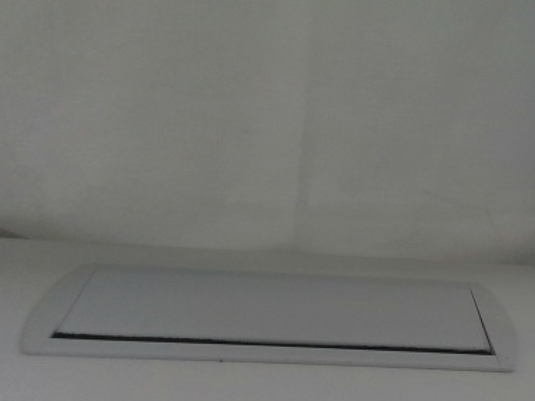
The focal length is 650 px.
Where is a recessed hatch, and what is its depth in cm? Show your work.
Pixel: (120, 311)
Endpoints: (35, 308), (510, 325)
Span in pixels = √((510 - 35)² + (325 - 308)²) = 475 px
Real span ≈ 34.3 cm
Depth = focal length · real span / span in pixels = 650 · 34.3 / 475 = 46.9 cm
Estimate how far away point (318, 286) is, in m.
0.517
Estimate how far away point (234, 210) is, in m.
0.548
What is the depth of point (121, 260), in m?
0.535
